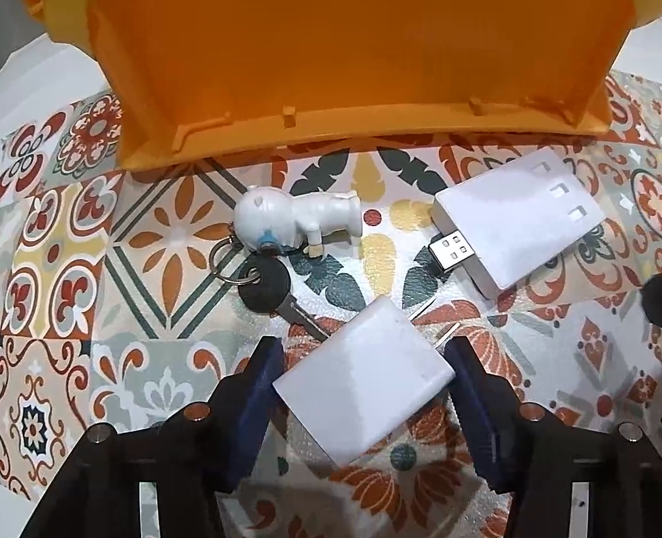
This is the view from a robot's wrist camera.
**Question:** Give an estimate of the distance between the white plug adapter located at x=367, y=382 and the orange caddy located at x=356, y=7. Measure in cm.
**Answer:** 13.0 centimeters

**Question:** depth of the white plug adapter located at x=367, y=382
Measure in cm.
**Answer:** 10.0 centimeters

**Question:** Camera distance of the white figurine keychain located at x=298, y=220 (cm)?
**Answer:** 13.1 centimeters

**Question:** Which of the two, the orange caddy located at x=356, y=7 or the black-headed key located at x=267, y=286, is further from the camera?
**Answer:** The black-headed key

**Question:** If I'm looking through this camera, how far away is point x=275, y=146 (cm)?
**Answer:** 15.7 centimeters

